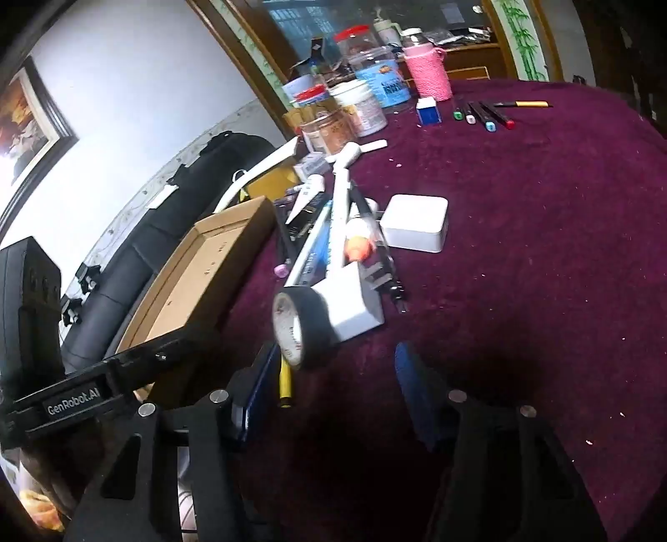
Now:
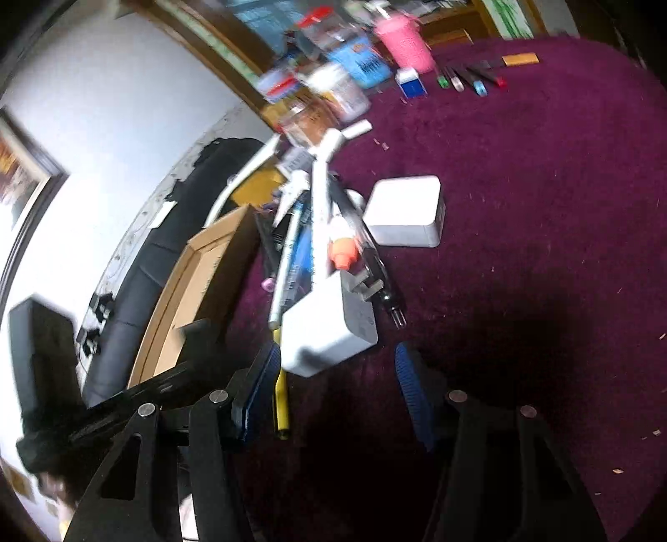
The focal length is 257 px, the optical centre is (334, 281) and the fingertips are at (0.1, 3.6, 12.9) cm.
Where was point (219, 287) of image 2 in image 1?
[228, 270]
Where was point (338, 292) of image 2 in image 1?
[356, 277]
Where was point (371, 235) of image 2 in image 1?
[384, 237]
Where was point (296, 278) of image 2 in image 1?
[313, 264]
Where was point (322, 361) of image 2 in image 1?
[332, 336]
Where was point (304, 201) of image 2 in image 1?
[320, 201]
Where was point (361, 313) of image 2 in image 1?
[371, 298]
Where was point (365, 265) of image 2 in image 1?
[377, 260]
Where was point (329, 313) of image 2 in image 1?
[343, 295]
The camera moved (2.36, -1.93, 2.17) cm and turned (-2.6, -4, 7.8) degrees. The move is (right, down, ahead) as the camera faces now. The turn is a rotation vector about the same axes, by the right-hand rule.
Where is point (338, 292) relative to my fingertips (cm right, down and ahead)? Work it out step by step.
Same point in image 1: (356, 277)
Lens distortion: small
With the camera's turn undone = (356, 277) rotated by (2.6, 4, -7.8) degrees = (373, 261)
Parallax in x = 373 - 338 = 35 px
Pixels from centre = 373 - 334 = 39 px
Depth = (focal length × move right - pixels from centre × move ahead) / parallax = (257 × 2.36 - 39 × 2.17) / 35 = (606.52 - 84.63) / 35 = 521.89 / 35 = 14.9 cm
Right of the camera = (x - centre x) × depth / focal length = (338 - 334) × 14.9 / 257 = 0.2 cm
Down from the camera = (y - centre y) × depth / focal length = (292 - 281) × 14.9 / 257 = 0.6 cm
From the fingertips = (right, down, depth) - fingertips = (0.2, 0.6, 14.9) - (0.1, 3.6, 12.9) = (0.1, -3.0, 2.0) cm
Between the fingers? no
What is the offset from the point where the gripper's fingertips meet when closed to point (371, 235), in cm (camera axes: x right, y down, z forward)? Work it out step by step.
Same point in image 1: (384, 237)
Lens distortion: small
With the camera's turn undone = (384, 237) rotated by (2.6, 4, -7.8) degrees = (396, 216)
Parallax in x = 396 - 371 = 25 px
Pixels from centre = 396 - 334 = 62 px
Depth = (focal length × move right - pixels from centre × move ahead) / parallax = (257 × 2.36 - 62 × 2.17) / 25 = (606.52 - 134.54) / 25 = 471.98 / 25 = 18.9 cm
Right of the camera = (x - centre x) × depth / focal length = (371 - 334) × 18.9 / 257 = 2.7 cm
Down from the camera = (y - centre y) × depth / focal length = (235 - 281) × 18.9 / 257 = -3.4 cm
From the fingertips = (right, down, depth) - fingertips = (2.7, -3.4, 18.9) - (0.1, 3.6, 12.9) = (2.6, -7.0, 6.0) cm
Between the fingers? no
